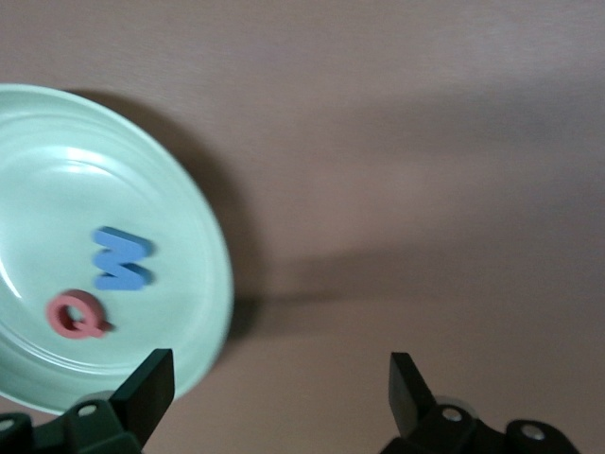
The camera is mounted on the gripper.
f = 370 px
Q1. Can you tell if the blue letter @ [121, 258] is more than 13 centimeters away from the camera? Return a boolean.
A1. true

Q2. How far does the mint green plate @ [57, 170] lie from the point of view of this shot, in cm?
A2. Roughly 21 centimeters.

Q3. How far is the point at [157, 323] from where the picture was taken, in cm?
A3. Roughly 23 centimeters from the viewpoint.

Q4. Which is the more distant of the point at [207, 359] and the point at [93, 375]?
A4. The point at [93, 375] is the more distant one.

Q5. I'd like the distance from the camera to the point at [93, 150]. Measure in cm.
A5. Estimated at 20 centimeters.

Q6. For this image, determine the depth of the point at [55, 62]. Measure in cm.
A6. It's 19 centimeters away.

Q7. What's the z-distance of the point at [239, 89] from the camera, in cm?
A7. That's 19 centimeters.

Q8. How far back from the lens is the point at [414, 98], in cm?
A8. About 19 centimeters.

